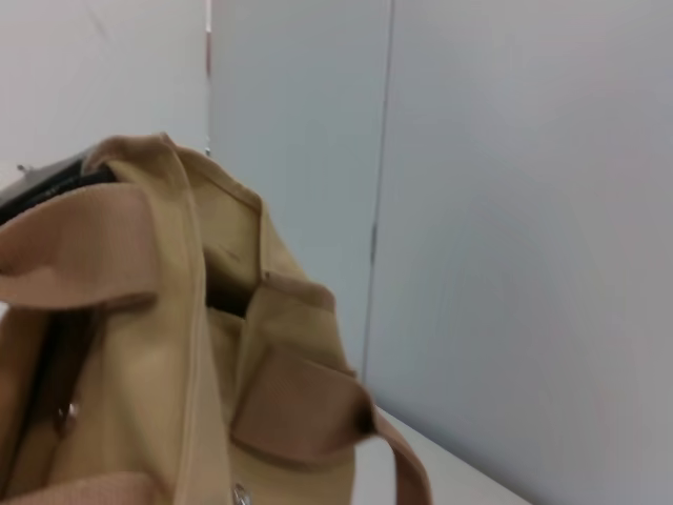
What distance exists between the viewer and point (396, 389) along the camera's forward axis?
2.552 feet

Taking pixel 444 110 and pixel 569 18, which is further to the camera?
pixel 444 110

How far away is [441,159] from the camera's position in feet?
2.229

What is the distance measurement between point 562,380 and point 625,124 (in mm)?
239

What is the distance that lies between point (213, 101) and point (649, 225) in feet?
2.282

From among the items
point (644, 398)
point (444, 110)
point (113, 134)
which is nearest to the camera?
point (644, 398)

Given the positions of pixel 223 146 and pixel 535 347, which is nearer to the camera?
pixel 535 347

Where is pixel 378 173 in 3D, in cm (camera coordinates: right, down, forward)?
(4.1, -9.7, 75.6)

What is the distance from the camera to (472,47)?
0.631 m

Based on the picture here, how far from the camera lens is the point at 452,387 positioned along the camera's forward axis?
709 millimetres

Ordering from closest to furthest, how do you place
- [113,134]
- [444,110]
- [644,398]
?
1. [644,398]
2. [444,110]
3. [113,134]

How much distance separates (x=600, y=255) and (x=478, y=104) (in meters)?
0.189

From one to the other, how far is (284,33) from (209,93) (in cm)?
21.0

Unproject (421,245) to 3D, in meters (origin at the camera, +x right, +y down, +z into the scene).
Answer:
(0.087, -0.010, 0.717)

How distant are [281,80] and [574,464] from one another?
59.5 cm

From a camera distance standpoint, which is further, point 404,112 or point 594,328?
point 404,112

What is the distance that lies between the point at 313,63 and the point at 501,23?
287 mm

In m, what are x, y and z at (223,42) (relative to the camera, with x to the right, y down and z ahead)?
(-0.181, -0.318, 0.963)

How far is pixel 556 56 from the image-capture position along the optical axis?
56.3 centimetres

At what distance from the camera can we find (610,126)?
53.7 centimetres

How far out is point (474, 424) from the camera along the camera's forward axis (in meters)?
0.691

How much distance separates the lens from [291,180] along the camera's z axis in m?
0.885

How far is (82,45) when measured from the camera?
2.885ft
